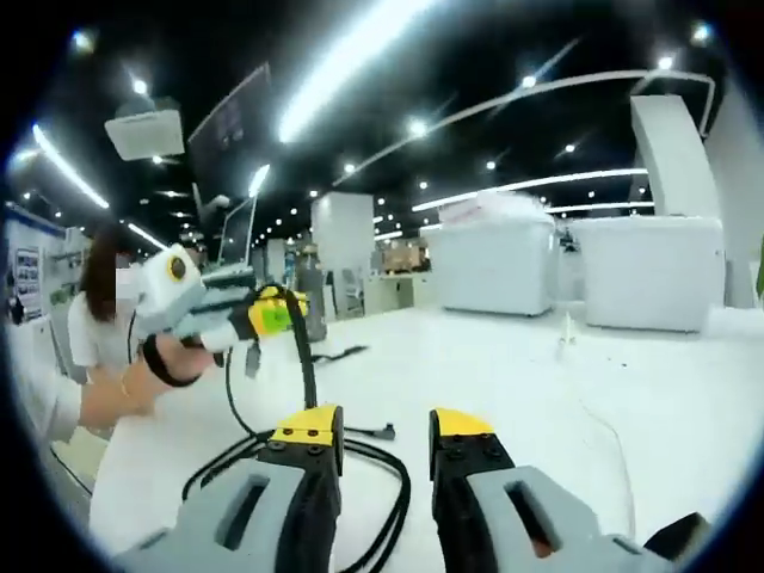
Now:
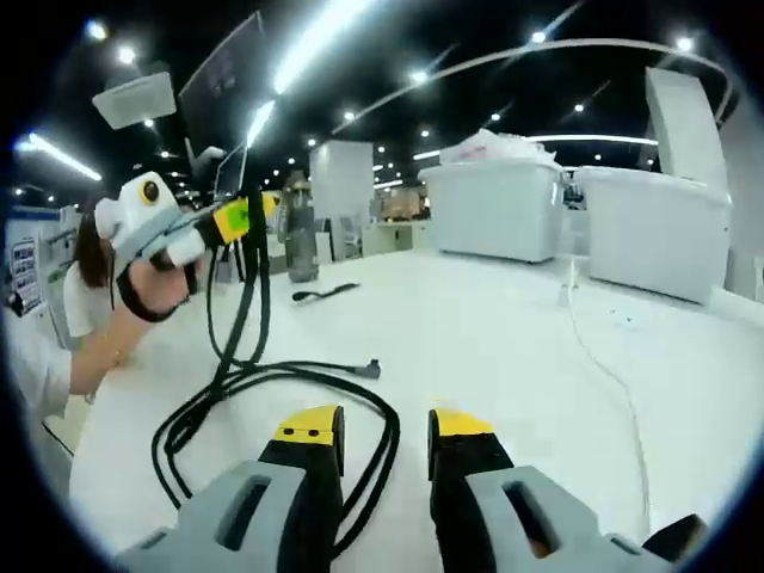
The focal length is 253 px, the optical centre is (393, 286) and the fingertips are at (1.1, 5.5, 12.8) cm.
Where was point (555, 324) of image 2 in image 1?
[552, 378]
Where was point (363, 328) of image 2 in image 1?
[375, 391]
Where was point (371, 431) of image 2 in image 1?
[387, 492]
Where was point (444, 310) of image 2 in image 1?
[449, 372]
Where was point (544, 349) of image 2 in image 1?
[541, 405]
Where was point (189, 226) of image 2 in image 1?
[220, 314]
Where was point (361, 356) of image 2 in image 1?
[376, 420]
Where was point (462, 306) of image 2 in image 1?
[465, 367]
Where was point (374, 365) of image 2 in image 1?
[389, 429]
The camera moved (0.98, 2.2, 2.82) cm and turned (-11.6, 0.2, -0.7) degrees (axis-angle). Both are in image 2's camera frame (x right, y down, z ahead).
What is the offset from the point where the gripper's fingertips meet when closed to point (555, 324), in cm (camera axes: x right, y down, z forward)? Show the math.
Same point in image 1: (552, 378)
Lens distortion: too large to triangulate
Depth ~ 26.4 cm
Right of the camera ~ 20.0 cm
Down from the camera ~ 4.6 cm
Offset = (right, down, depth) - fingertips = (20.0, 4.6, 26.4) - (1.1, 5.5, 12.8) = (18.9, -0.9, 13.6) cm
If I closed now, would that point be between the fingertips? no
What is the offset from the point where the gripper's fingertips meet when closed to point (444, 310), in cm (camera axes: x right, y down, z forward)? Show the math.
Same point in image 1: (449, 372)
Lens distortion: small
Corrected for the turn = (449, 372) rotated by (11.6, -0.2, 0.7) degrees = (445, 318)
Parallax in y = 318 - 310 = 8 px, too small to triangulate
Depth ~ 33.4 cm
Right of the camera = (x - centre x) * depth / focal length = (444 - 393) * 33.4 / 253 = 6.7 cm
Down from the camera = (y - centre y) * depth / focal length = (310 - 286) * 33.4 / 253 = 3.2 cm
Offset = (right, down, depth) - fingertips = (6.7, 3.2, 33.4) - (1.1, 5.5, 12.8) = (5.6, -2.3, 20.6) cm
If I closed now, would that point be between the fingertips? no
